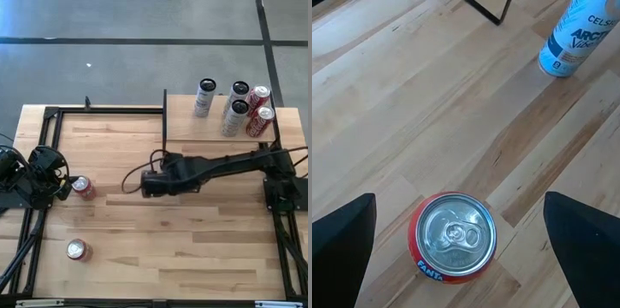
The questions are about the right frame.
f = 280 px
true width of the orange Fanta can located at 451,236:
6.0cm
